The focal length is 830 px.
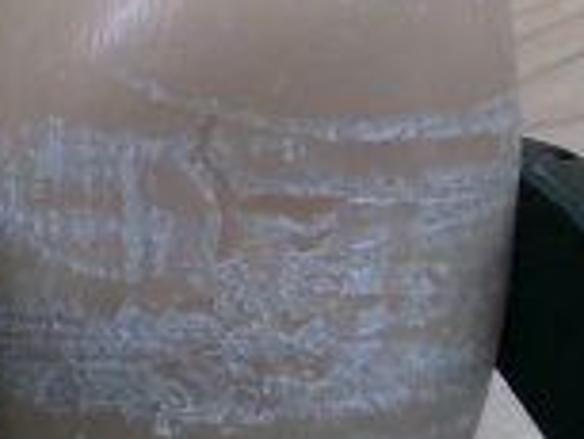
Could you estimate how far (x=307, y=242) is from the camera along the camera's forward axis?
7.2 cm

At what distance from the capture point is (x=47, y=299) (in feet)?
0.237

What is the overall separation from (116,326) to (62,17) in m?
0.027

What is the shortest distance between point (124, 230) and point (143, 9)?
0.73 inches

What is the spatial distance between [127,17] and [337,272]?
28 millimetres

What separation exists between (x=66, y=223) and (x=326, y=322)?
0.95 inches

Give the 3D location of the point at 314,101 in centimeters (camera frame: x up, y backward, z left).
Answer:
(1.0, -6.9, -0.2)

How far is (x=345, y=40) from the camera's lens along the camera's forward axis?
69mm

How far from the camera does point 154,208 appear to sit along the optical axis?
69mm

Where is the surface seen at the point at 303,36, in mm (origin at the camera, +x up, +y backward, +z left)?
(15, -68, -1)

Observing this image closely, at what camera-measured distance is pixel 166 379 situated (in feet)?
0.242

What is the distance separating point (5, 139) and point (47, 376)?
0.87 inches

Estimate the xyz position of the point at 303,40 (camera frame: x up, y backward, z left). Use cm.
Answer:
(1.5, -6.8, -0.1)

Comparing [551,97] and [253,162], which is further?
[551,97]

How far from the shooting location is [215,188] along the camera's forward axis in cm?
6.9

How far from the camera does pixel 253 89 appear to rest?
0.222 feet

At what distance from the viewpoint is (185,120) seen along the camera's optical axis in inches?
2.65

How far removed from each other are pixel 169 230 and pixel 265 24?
19 mm

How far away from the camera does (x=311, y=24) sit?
0.223ft

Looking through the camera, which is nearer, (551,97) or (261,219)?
(261,219)
